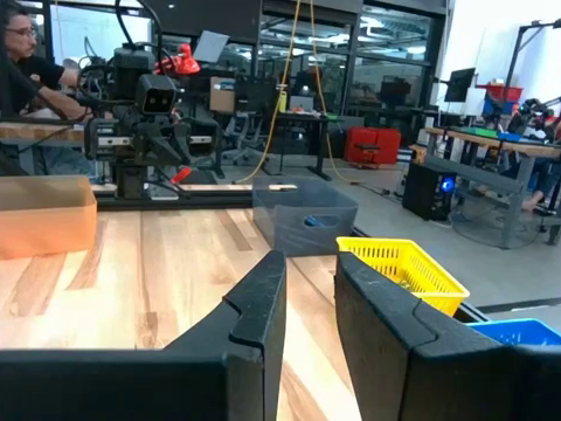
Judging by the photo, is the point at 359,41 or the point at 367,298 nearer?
the point at 367,298

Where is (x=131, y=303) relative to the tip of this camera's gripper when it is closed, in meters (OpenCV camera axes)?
(-0.166, 0.079, 0.289)

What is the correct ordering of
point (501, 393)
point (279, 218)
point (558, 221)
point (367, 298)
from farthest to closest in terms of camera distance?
point (558, 221) → point (279, 218) → point (367, 298) → point (501, 393)

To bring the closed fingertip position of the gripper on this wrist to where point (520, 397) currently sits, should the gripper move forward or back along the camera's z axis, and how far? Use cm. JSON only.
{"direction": "back", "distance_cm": 7.1}

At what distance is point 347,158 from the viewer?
5.050 meters

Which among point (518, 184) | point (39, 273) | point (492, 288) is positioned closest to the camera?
point (39, 273)

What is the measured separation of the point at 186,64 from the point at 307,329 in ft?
1.331

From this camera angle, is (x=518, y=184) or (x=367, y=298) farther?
(x=518, y=184)

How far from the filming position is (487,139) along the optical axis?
2831mm

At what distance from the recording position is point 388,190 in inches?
167.45

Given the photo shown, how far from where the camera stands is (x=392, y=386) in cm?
6.9

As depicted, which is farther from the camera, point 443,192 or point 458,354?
point 443,192

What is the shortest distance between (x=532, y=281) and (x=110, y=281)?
2.829 metres

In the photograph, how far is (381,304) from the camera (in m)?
0.074

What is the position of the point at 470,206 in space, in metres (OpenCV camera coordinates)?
(2.067, -0.045, 4.121)

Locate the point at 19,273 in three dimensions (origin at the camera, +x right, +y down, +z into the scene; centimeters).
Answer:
(-29.3, 7.0, 42.4)

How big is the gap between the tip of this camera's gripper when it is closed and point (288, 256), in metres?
0.484

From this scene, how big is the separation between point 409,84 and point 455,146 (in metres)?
1.283

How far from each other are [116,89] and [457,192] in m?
4.114

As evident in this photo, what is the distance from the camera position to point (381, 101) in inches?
189.38

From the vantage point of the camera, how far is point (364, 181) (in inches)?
175.26

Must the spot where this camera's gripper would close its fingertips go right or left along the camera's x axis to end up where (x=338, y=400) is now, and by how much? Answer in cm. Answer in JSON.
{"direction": "right", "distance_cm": 3.6}

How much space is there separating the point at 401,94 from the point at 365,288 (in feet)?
17.028

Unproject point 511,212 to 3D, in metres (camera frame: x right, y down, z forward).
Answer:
(1.907, 0.014, 3.119)

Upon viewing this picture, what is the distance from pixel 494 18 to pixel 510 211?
8.246 ft

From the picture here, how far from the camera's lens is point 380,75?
471.5 cm

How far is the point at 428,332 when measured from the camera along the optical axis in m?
0.064
